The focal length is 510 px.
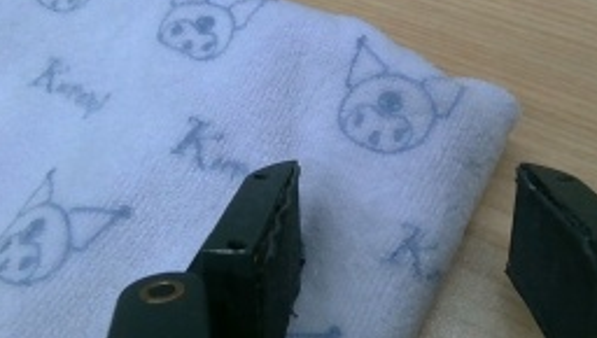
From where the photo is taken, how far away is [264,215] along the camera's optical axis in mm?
73

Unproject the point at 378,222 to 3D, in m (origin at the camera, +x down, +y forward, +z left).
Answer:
(0.010, 0.097, -0.016)

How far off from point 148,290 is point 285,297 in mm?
24

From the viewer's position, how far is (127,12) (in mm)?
138

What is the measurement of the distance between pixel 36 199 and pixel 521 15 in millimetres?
140

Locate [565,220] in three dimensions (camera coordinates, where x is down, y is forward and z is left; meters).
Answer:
(0.008, 0.073, -0.041)

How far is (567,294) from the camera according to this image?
0.073 m

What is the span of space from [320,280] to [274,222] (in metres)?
0.026

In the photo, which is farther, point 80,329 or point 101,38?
point 101,38

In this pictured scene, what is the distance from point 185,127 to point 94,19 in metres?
0.050

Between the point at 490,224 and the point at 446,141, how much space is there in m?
0.031

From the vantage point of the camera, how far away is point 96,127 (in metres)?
0.126

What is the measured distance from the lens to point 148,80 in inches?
4.95

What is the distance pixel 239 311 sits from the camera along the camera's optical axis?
6.7 cm

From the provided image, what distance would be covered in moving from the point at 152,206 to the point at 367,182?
0.145 ft

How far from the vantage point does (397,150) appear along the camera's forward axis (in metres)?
0.101

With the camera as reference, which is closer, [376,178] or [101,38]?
[376,178]

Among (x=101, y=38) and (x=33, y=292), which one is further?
(x=101, y=38)

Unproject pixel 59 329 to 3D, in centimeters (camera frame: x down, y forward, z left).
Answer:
(3.0, 10.0, 4.3)

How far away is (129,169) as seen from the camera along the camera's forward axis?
114mm

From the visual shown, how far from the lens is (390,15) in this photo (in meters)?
0.159
